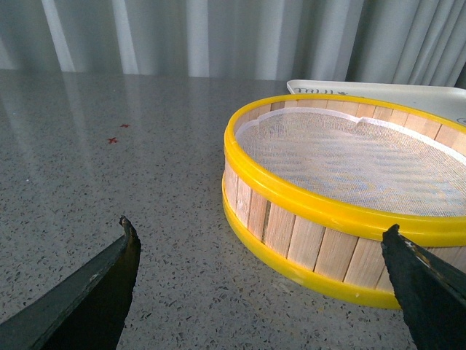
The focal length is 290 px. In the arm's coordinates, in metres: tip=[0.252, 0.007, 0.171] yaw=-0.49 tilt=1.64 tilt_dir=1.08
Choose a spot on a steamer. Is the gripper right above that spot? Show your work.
Steamer: pixel (349, 211)
Going straight down, the gripper lands: below the image
Offset right in the image: about 0.054 m
Offset up in the image: about 0.046 m
Image right, in the arm's axes = (cos(yaw), sin(yaw)) = (cos(-0.49), sin(-0.49)) = (0.882, -0.471)
Image up, in the arm's axes = (-sin(yaw), cos(yaw)) = (0.471, 0.882)
Move = offset right * image right + offset up * image up = 0.054 * (0.882, -0.471) + 0.046 * (0.471, 0.882) = (0.069, 0.015) m
New position = tip + move = (0.252, 0.007) + (0.069, 0.015) = (0.321, 0.022) m
Length of the move = sqrt(0.069^2 + 0.015^2) = 0.071 m
Lined up (within 0.02 m)? 0.071 >= 0.02, so no
